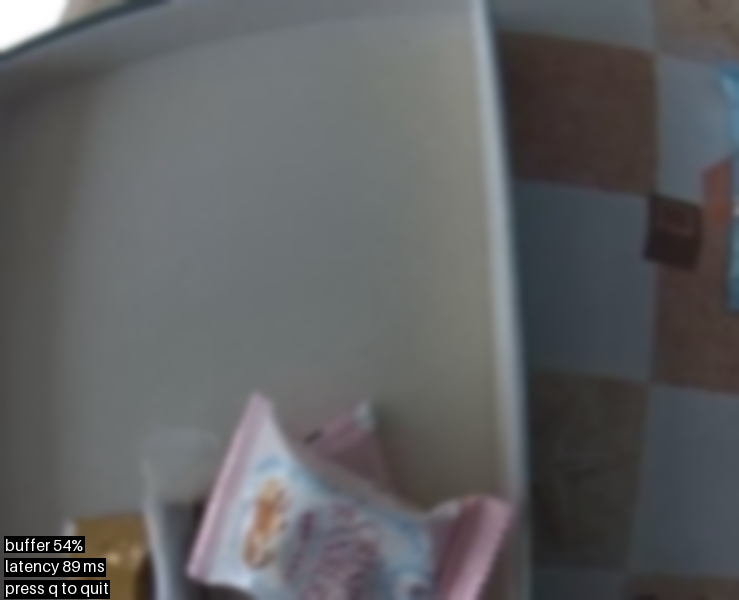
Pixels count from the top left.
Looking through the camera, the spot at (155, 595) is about eighteen centimetres away.
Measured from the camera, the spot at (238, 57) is twenty-two centimetres away.
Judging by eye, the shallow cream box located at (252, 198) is twenty centimetres from the camera.
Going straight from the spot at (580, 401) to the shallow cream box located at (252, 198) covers thirteen centimetres.
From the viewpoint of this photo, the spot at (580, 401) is eighteen centimetres away.
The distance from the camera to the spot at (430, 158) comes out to nineteen centimetres.
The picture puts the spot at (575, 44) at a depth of twenty centimetres.
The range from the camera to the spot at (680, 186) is eighteen centimetres.
